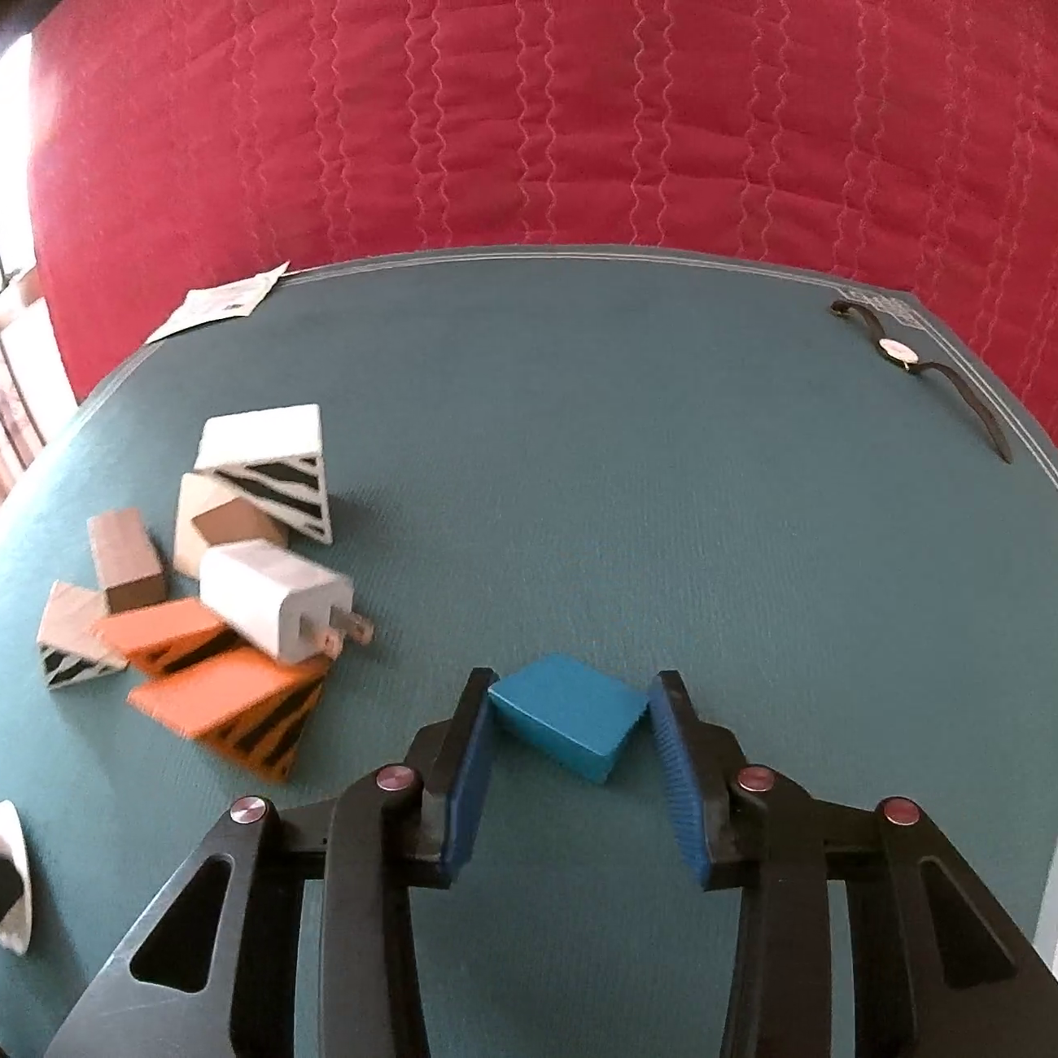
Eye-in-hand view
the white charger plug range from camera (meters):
0.11
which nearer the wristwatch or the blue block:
blue block
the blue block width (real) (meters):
0.03
